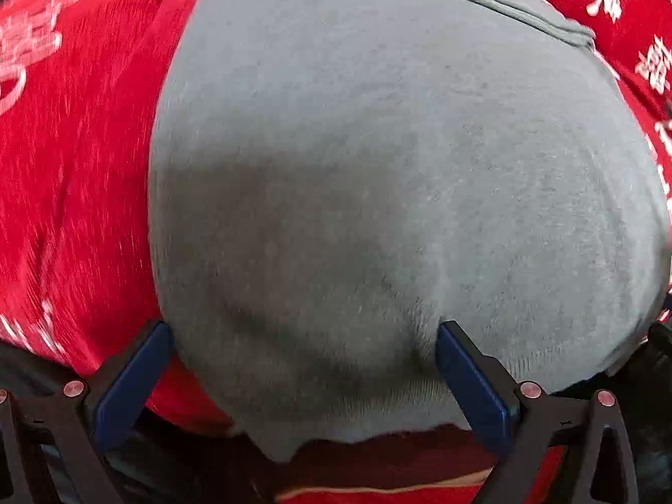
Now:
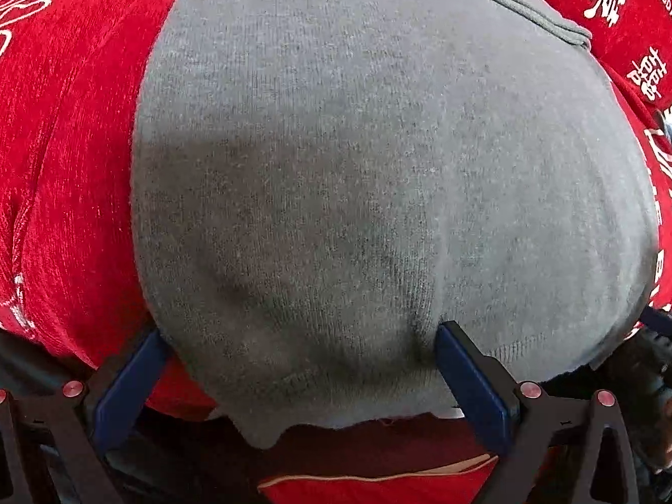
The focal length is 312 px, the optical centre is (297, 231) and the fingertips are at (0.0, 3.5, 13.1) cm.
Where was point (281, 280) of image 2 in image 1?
[286, 309]
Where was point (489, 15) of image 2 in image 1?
[487, 26]
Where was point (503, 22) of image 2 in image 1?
[501, 30]
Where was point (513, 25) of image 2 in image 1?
[511, 32]
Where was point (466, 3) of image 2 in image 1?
[463, 14]
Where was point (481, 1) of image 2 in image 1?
[479, 11]
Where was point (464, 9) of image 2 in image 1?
[460, 24]
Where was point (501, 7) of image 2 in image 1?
[499, 15]
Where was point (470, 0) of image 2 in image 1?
[467, 10]
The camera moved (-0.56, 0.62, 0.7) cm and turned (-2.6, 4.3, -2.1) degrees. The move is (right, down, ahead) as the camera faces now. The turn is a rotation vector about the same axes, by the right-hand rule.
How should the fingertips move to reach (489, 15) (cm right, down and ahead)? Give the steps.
Same point in image 1: (487, 26)
Lens distortion: too large to triangulate
Depth ≈ 14.4 cm
Right of the camera ≈ 13.2 cm
Down from the camera ≈ -14.8 cm
Offset = (right, down, depth) - fingertips = (13.2, -14.8, 14.4) - (0.0, 3.5, 13.1) = (13.2, -18.3, 1.3) cm
Between the fingers? no
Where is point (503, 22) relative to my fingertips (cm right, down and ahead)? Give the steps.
Same point in image 1: (501, 30)
Lens distortion: too large to triangulate
Depth ≈ 14.6 cm
Right of the camera ≈ 14.5 cm
Down from the camera ≈ -14.7 cm
Offset = (right, down, depth) - fingertips = (14.5, -14.7, 14.6) - (0.0, 3.5, 13.1) = (14.5, -18.2, 1.5) cm
Between the fingers? no
